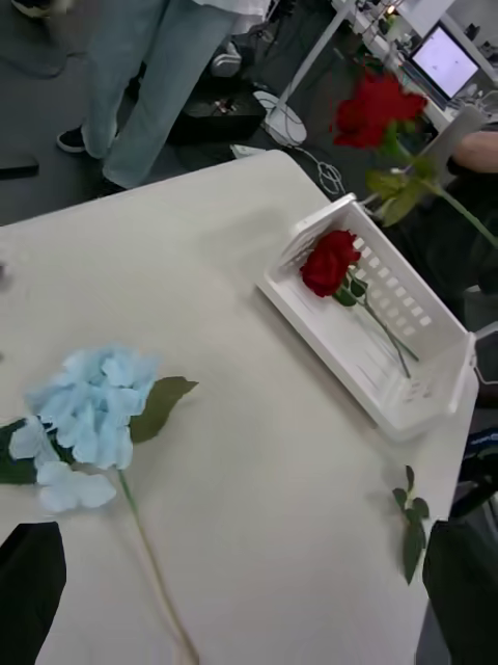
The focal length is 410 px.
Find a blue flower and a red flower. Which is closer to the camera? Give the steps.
Blue flower: at (61, 488), depth ≈ 32.6 cm
Red flower: at (327, 266), depth ≈ 70.7 cm
Comparison: 32.6 < 70.7
Closer to the camera: blue flower
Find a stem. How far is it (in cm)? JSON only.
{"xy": [170, 606], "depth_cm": 38.2}
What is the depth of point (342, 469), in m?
0.58
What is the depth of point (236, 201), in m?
0.75
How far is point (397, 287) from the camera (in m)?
0.79
